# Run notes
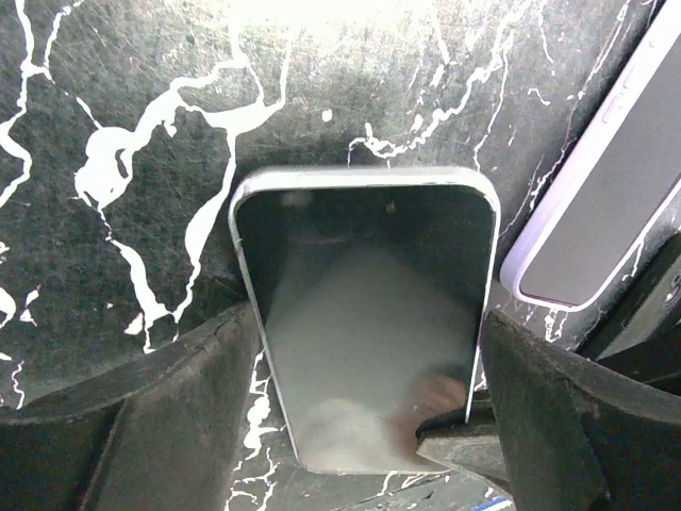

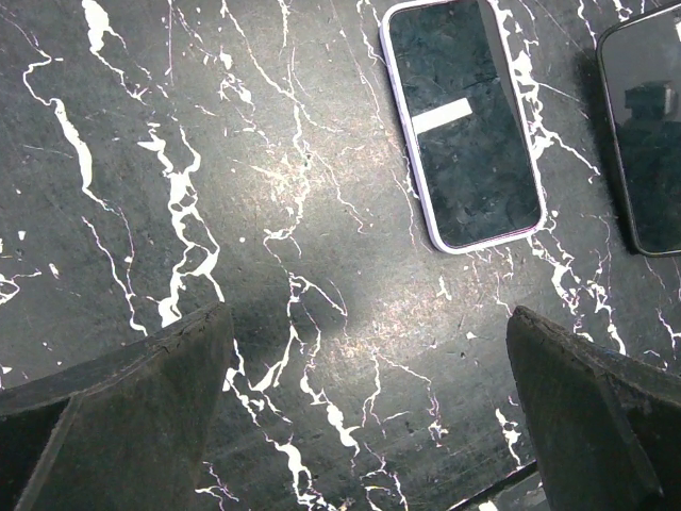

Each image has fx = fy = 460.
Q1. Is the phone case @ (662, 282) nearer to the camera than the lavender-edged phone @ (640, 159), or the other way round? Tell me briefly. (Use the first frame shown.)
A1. the lavender-edged phone

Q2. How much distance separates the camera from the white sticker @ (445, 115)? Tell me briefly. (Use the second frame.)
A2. Around 27.0 centimeters.

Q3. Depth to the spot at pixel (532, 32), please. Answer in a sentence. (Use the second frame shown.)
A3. It's about 28.9 centimeters away.

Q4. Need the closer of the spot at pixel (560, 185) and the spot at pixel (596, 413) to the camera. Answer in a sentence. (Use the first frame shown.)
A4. That's the spot at pixel (596, 413).

